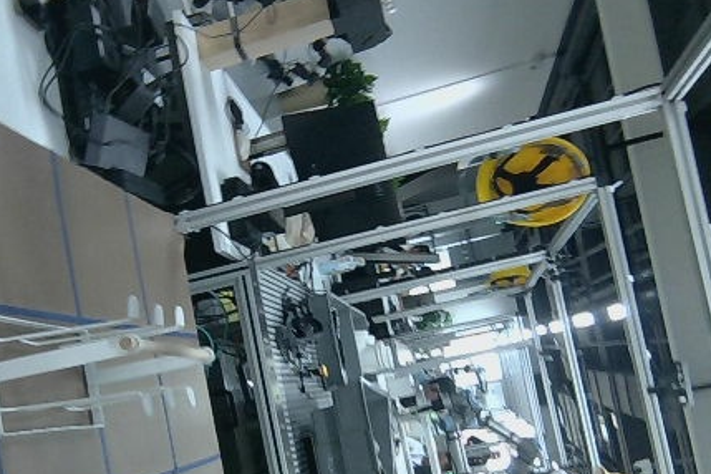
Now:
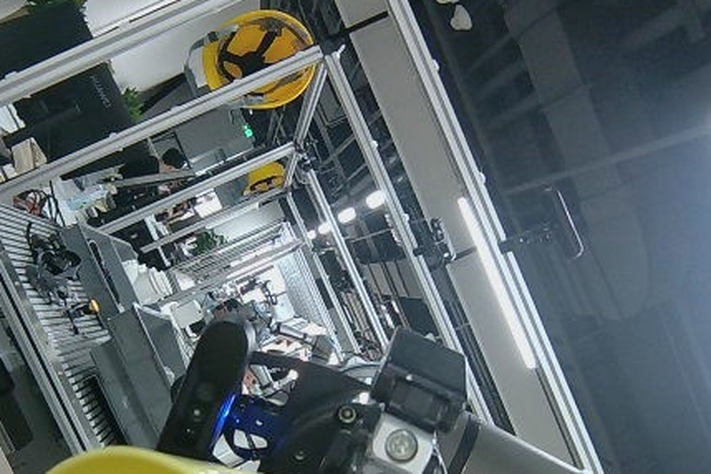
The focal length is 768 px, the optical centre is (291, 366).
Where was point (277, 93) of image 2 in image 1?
[542, 213]
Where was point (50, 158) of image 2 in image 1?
[319, 235]
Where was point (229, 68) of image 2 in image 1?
[501, 184]
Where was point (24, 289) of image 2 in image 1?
[270, 346]
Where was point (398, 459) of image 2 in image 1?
moved
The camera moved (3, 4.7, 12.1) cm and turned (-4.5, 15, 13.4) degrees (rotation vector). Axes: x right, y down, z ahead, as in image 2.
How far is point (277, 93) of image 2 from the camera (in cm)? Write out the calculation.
In image 1: (542, 213)
Lens distortion: small
Without the rotation = (542, 213) rotated by (4.5, -15, -13.4) degrees = (290, 127)
Shift in y = 127 - 93 = 34 px
Pixels from centre = 127 - 366 = -239 px
Depth = (focal length · move down - pixels from centre · move ahead) / shift = (768 · 4.7 - (-239) · 12.1) / 34 = (3609.6 - (-2891.9)) / 34 = 6501.5 / 34 = 191.2 cm
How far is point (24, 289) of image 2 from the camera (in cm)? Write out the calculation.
In image 1: (270, 346)
Lens distortion: small
Without the rotation = (270, 346) rotated by (4.5, -15, -13.4) degrees = (52, 313)
Shift in x = 52 - 24 = 28 px
Pixels from centre = 52 - 291 = -239 px
Depth = (focal length · move right - pixels from centre · move ahead) / shift = (768 · 3 - (-239) · 12.1) / 28 = (2304 - (-2891.9)) / 28 = 5195.9 / 28 = 185.6 cm
